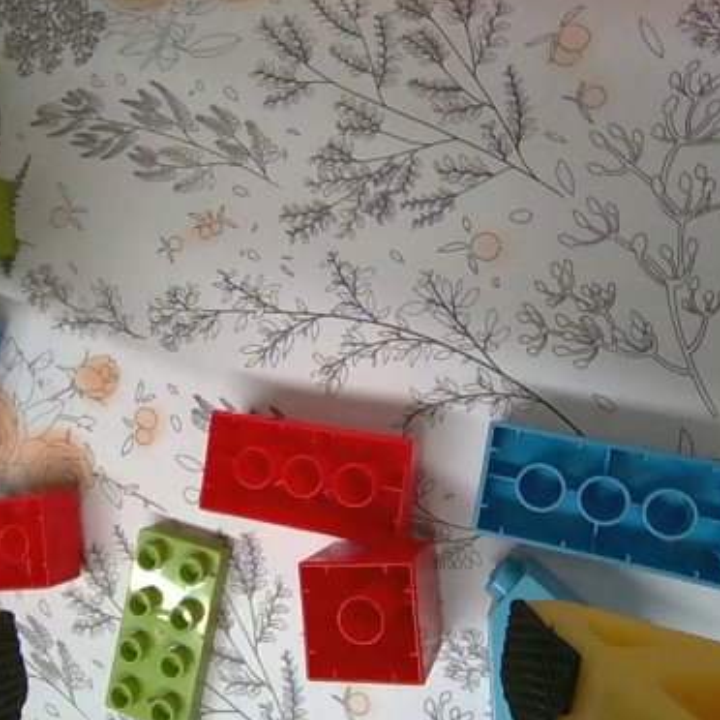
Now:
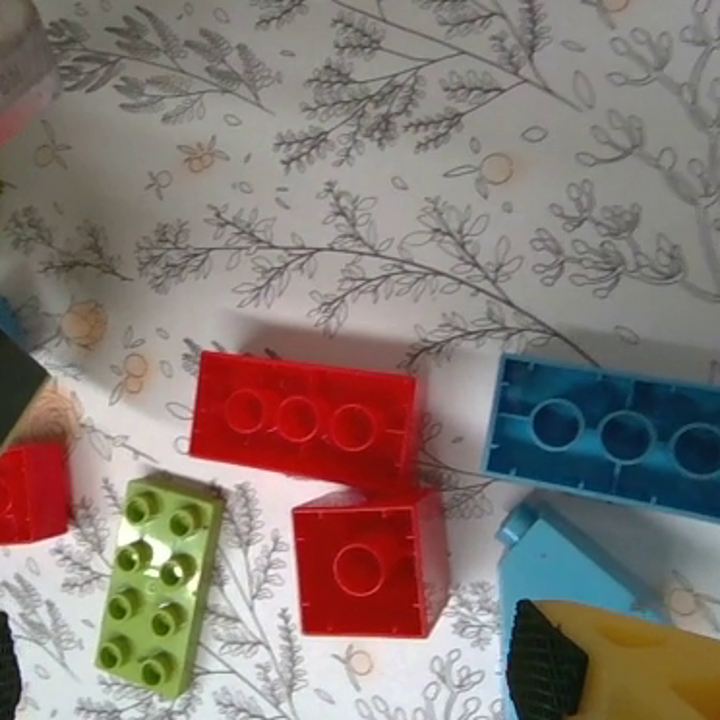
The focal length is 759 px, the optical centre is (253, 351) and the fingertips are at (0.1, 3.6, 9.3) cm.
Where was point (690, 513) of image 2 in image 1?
[660, 571]
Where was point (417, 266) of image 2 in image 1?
[412, 333]
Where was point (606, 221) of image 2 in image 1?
[586, 298]
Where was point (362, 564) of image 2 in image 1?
[364, 614]
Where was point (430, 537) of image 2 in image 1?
[424, 586]
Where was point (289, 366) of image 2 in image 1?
[295, 427]
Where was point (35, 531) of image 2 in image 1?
[50, 576]
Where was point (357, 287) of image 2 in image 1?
[357, 352]
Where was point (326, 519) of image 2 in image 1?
[331, 573]
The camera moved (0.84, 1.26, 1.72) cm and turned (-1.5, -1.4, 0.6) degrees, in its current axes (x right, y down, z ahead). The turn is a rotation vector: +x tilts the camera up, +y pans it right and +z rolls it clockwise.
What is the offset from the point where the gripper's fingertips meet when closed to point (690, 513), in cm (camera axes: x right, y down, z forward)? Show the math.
Same point in image 1: (660, 571)
Lens distortion: small
Without the rotation = (660, 571) rotated by (1.5, 1.4, -0.6) degrees = (683, 548)
Disparity in y = 548 - 513 = 35 px
Pixels from centre = 548 - 351 = 197 px
Depth = (focal length * move down - pixels from centre * move ahead) / disparity = (759 * 1.26 - 197 * 1.72) / 35 = (956.34 - 338.84) / 35 = 617.5 / 35 = 17.6 cm
Right of the camera ≈ 10.3 cm
Down from the camera ≈ 3.8 cm
From the fingertips = (right, down, depth) - fingertips = (10.3, 3.8, 17.6) - (0.1, 3.6, 9.3) = (10.2, 0.2, 8.3) cm
Would the fingertips close on that exact spot? no
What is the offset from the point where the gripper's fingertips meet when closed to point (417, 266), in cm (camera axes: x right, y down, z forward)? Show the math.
Same point in image 1: (412, 333)
Lens distortion: small
Without the rotation = (412, 333) rotated by (1.5, 1.4, -0.6) degrees = (431, 311)
Disparity in y = 311 - 266 = 45 px
Pixels from centre = 311 - 351 = -40 px
Depth = (focal length * move down - pixels from centre * move ahead) / disparity = (759 * 1.26 - (-40) * 1.72) / 45 = (956.34 - (-68.8)) / 45 = 1025.14 / 45 = 22.8 cm
Right of the camera = (x - centre x) * depth / focal length = (417 - 253) * 22.8 / 759 = 4.9 cm
Down from the camera = (y - centre y) * depth / focal length = (266 - 351) * 22.8 / 759 = -2.6 cm
From the fingertips = (right, down, depth) - fingertips = (4.9, -2.6, 22.8) - (0.1, 3.6, 9.3) = (4.8, -6.2, 13.5) cm
Would the fingertips close on that exact spot? no
